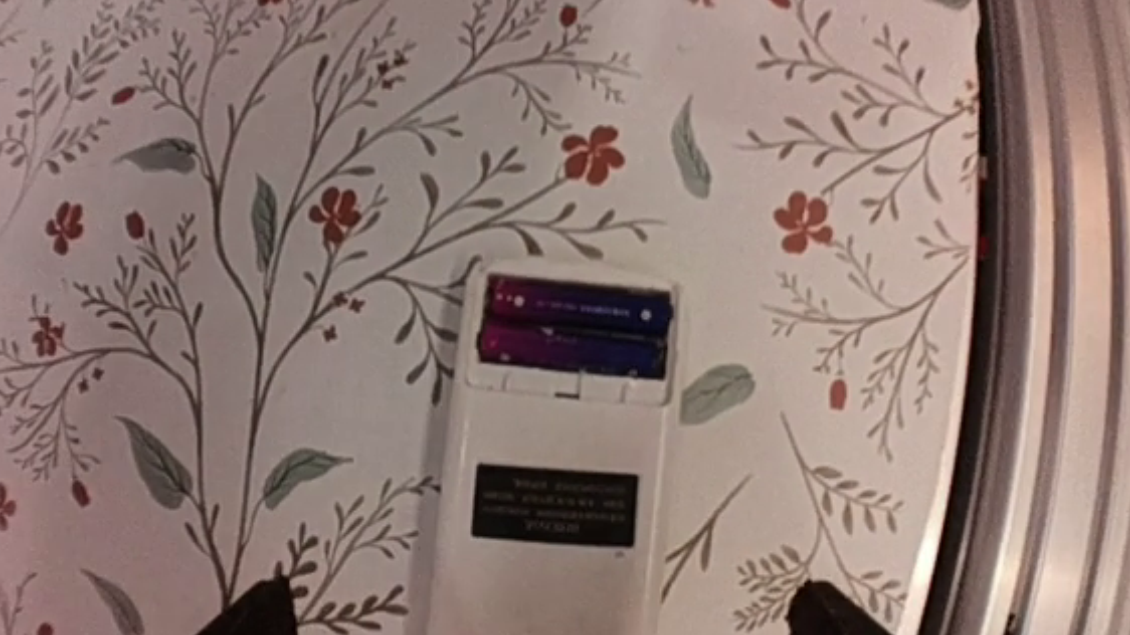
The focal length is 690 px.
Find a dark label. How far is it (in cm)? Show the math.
Location: (527, 505)
Edges: (475, 501), (636, 512)
Apparent span = sqrt((636 - 475)^2 + (512 - 501)^2) = 161 px
Actual span ≈ 3.7 cm
Distance from the camera = focal length * actual span / apparent span = 690 * 3.7 / 161 = 15.9 cm
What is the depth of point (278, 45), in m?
0.20
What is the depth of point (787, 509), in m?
0.17
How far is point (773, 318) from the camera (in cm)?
17.8
